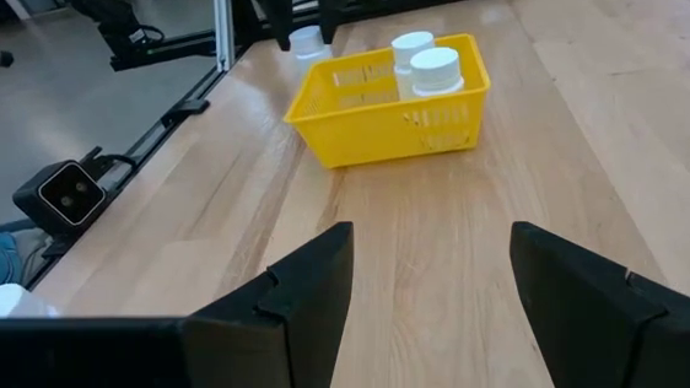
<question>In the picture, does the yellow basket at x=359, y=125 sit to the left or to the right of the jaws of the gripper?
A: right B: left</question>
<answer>B</answer>
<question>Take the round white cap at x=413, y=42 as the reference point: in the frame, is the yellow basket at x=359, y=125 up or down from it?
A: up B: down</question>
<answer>B</answer>
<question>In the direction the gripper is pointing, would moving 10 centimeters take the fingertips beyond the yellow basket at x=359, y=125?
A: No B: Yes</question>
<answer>A</answer>
